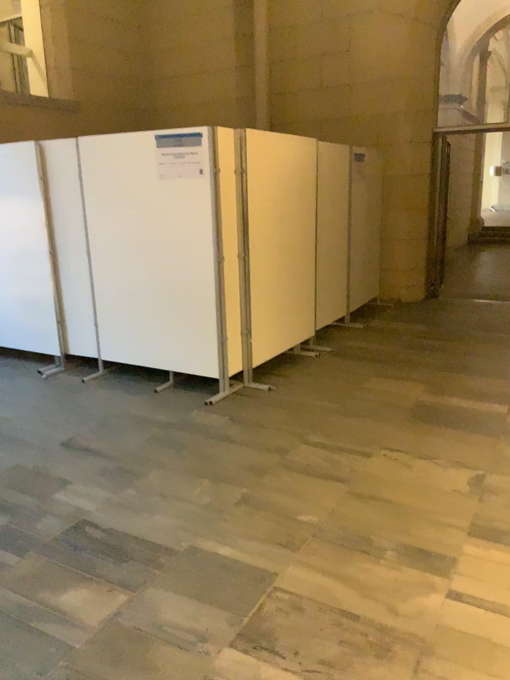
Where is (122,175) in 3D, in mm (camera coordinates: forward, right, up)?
(4262, -996, 1188)

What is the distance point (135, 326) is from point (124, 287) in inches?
13.0

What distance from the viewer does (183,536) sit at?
253 cm

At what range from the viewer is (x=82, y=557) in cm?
241

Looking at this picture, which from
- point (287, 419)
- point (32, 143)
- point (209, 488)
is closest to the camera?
point (209, 488)

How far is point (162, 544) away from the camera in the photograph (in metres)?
2.47

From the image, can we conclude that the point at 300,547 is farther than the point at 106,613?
Yes

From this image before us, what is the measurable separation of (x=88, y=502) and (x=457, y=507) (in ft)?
5.95

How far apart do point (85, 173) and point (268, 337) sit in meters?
1.96

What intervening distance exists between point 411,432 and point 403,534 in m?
1.11

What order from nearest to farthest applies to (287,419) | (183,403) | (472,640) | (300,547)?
(472,640), (300,547), (287,419), (183,403)

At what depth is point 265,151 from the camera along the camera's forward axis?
4.36 m

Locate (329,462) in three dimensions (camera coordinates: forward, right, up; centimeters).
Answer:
(319, 43, -73)

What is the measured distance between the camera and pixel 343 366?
4812mm

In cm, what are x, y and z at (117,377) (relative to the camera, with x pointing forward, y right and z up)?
(468, -114, -37)

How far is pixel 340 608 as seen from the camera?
6.78 feet

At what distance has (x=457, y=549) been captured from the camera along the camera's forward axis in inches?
93.5

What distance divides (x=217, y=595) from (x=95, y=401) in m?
2.36

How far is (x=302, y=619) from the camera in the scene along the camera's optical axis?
2.02 meters

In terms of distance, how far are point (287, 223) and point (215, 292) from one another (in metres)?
1.08

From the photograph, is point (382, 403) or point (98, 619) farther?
point (382, 403)

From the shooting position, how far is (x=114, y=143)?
4.23m
